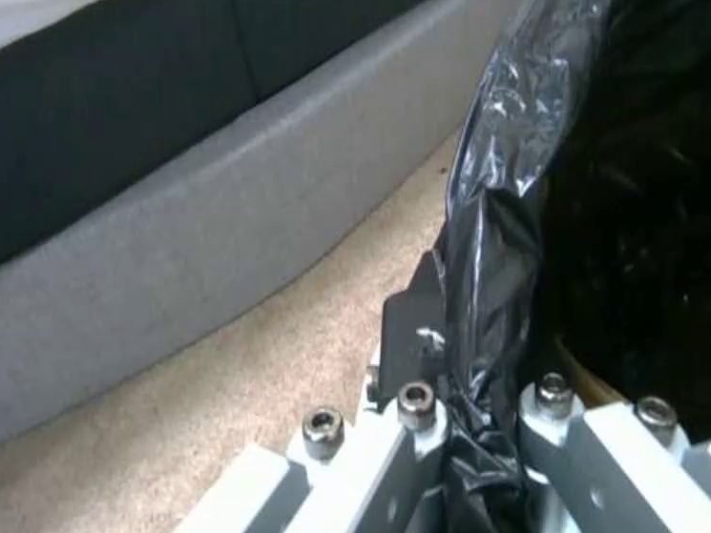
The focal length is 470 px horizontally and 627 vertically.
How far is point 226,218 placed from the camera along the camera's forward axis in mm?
523

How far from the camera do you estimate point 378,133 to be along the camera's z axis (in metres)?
0.62

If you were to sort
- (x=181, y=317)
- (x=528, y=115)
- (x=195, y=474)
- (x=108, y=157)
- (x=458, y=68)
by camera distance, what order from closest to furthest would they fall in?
(x=528, y=115) < (x=108, y=157) < (x=195, y=474) < (x=181, y=317) < (x=458, y=68)

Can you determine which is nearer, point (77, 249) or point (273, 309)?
point (77, 249)

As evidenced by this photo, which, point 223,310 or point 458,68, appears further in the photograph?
point 458,68

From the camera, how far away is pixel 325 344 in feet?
1.85

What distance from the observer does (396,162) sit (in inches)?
26.55

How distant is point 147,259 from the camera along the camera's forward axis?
0.50m

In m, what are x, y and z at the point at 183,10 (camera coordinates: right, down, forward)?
(-0.158, -0.176, 0.438)

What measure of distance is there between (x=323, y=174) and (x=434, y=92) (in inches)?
8.35

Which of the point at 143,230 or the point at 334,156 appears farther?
the point at 334,156

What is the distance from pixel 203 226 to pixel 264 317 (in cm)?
12.6

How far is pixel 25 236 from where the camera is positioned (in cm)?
42.8

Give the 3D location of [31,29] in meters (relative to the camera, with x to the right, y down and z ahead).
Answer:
(-0.234, -0.129, 0.351)

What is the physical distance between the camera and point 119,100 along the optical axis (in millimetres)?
430

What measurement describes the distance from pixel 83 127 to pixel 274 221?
0.679ft

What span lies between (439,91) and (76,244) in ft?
1.59

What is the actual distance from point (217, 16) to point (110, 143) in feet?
0.44

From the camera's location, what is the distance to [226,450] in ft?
1.66

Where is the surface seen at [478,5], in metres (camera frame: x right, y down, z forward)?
(0.181, -0.290, 0.675)

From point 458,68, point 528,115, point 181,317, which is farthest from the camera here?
point 458,68

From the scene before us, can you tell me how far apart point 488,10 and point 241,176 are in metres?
0.44

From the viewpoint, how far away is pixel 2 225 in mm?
413
